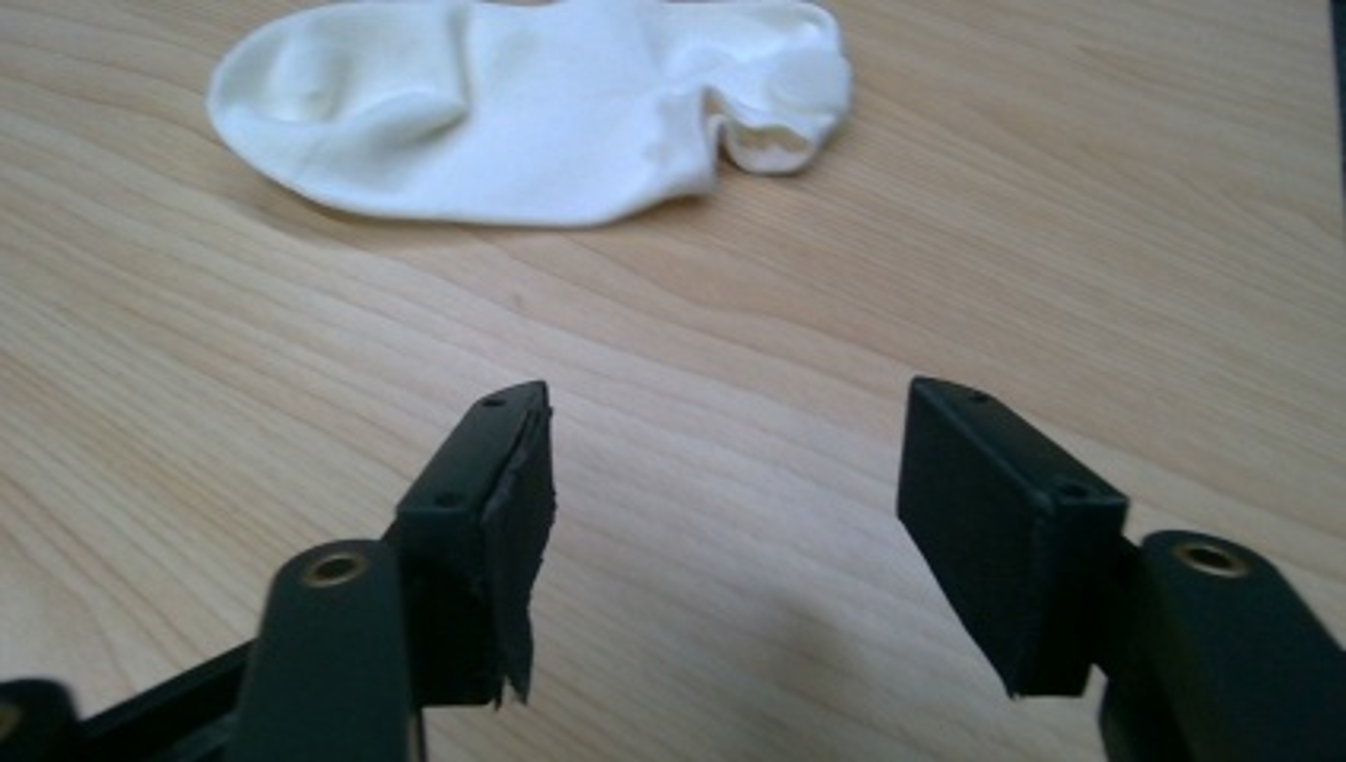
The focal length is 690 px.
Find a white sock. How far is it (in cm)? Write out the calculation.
Pixel: (452, 109)
Edges: (211, 112), (842, 112)
Apparent size = 842 − 211 = 631 px
True size ≈ 16.0 cm
Distance = focal length × true size / apparent size = 690 × 16.0 / 631 = 17.5 cm
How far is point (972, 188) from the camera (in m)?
0.190
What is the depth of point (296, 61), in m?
0.179
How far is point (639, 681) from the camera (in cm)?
11.5
